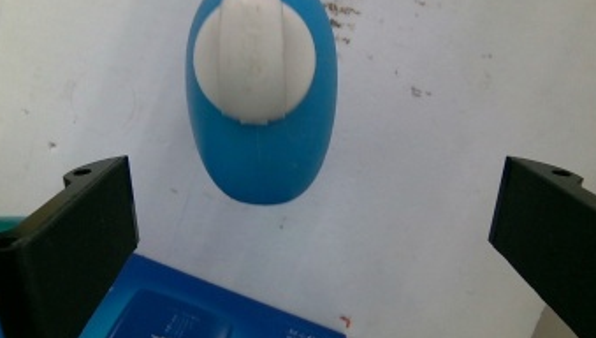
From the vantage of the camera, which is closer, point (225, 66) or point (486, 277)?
point (225, 66)

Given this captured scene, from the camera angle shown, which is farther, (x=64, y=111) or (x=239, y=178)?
(x=64, y=111)

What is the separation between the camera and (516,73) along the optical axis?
28.9cm

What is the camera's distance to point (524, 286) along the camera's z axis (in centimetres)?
31.1

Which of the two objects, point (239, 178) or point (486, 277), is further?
point (486, 277)

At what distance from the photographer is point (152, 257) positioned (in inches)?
11.76

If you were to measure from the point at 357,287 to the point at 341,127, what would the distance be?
12.7 cm

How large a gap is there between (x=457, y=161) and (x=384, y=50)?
101 millimetres

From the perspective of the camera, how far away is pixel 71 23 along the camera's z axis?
276 millimetres

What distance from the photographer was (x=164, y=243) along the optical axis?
0.298 m

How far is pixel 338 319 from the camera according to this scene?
1.015 ft

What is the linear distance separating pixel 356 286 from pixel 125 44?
25.7 centimetres

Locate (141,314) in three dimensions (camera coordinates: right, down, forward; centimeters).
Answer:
(-9.5, 8.8, 22.8)

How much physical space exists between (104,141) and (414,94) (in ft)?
0.783

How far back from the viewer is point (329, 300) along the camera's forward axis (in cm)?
30.7

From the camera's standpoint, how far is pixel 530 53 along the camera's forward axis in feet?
0.944

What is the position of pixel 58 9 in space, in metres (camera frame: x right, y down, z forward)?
(-0.180, -0.120, 0.274)

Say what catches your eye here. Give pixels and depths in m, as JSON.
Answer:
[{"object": "bottle", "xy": [262, 101], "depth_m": 0.098}]
